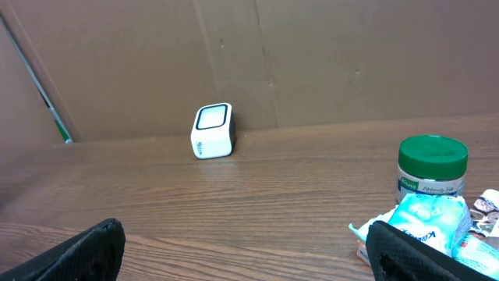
> What is the forward (approach-axis) distance from the jaw tips to the green-lidded jar at (432, 165)?
[A] 16.6 cm
[B] 4.7 cm
[C] 8.9 cm
[D] 2.5 cm
[A]
> Tell me the gap between the fingertips and the teal packet at (428, 222).
[A] 69.4 cm
[B] 19.4 cm
[C] 10.3 cm
[D] 36.7 cm
[B]
